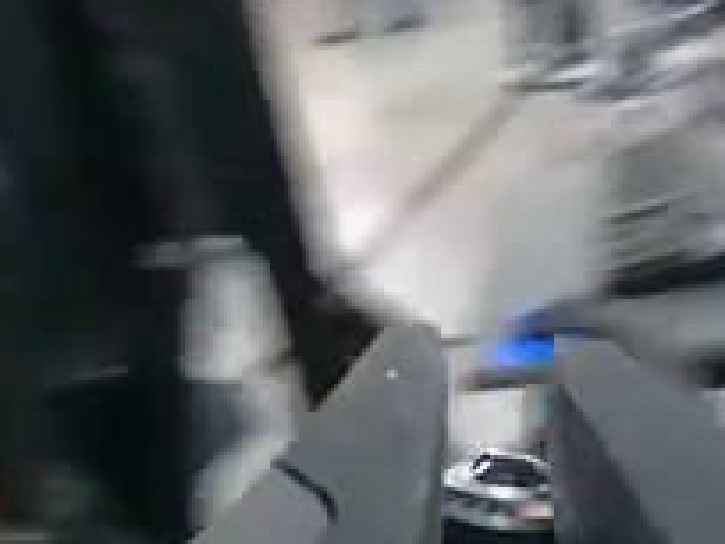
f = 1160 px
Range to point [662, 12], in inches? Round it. That's 145 inches.
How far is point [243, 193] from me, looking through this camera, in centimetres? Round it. Maybe 63 centimetres.
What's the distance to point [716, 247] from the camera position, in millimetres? Its depth is about 1089 millimetres.
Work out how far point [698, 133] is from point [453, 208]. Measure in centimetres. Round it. Straight line: 239 centimetres.
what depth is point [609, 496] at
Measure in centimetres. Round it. The depth is 8 centimetres.
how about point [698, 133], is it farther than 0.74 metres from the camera yes
